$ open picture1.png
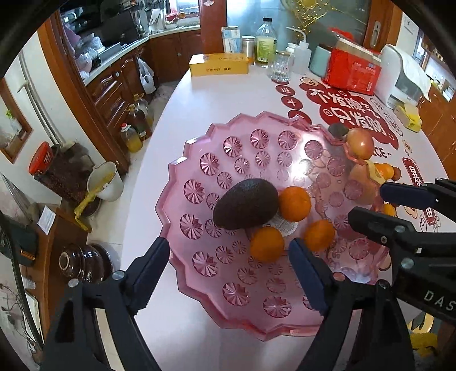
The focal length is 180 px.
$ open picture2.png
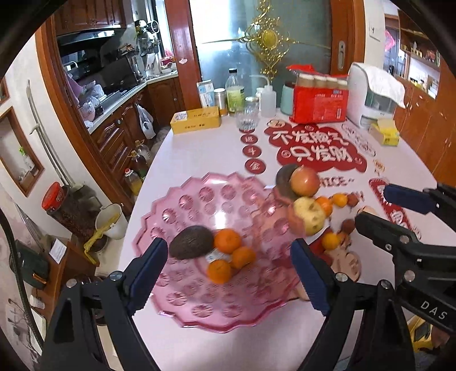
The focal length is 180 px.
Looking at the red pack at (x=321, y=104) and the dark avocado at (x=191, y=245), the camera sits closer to the dark avocado.
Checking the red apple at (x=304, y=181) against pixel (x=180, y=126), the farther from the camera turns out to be pixel (x=180, y=126).
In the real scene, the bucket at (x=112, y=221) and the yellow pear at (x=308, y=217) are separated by 1.311 m, point to point.
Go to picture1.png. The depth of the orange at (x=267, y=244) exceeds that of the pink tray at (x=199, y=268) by 0.024 m.
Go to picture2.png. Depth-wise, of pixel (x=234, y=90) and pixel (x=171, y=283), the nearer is pixel (x=171, y=283).
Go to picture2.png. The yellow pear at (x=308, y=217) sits 0.275 m from the camera.
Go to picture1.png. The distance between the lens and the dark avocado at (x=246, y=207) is 0.185 m.
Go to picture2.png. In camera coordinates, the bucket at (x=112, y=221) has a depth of 1.101 m.
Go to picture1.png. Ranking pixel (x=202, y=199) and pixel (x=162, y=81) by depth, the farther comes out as pixel (x=162, y=81).
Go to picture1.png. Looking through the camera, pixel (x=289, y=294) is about 0.153 m away.
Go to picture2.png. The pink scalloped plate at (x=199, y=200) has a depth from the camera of 0.346 m.
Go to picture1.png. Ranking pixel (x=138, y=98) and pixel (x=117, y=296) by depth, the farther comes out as pixel (x=138, y=98).
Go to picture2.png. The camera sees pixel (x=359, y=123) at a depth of 0.556 m.
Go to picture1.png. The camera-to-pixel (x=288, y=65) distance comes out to 0.416 m.
